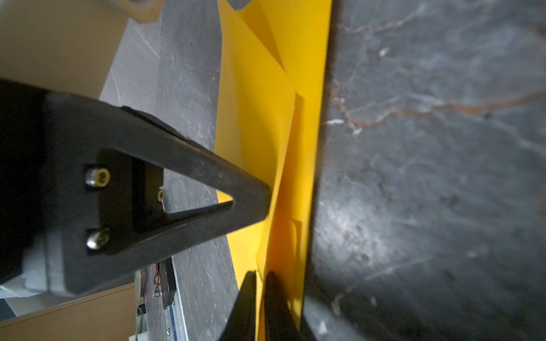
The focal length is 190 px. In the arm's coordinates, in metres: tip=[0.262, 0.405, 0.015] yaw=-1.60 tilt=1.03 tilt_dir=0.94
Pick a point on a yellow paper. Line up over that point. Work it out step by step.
Yellow paper: at (275, 33)
Where the gripper would land: (270, 275)
Gap right in the picture: about 0.014 m
Gap up in the picture: about 0.109 m
Picture right, in the arm's axes = (cos(yaw), sin(yaw)) = (cos(-1.60), sin(-1.60)) = (-0.029, -1.000)
Picture up, in the arm's axes = (-sin(yaw), cos(yaw)) = (1.000, -0.029)
Move = gap right * picture right + gap up * picture up = 0.014 * (-0.029, -1.000) + 0.109 * (1.000, -0.029) = (0.109, -0.017) m
Goal = tip + move = (0.262, 0.405) + (0.109, -0.017) = (0.371, 0.388) m
Length of the move = sqrt(0.109^2 + (-0.017)^2) = 0.110 m
Lined up already (within 0.02 m)? 0.110 >= 0.02, so no
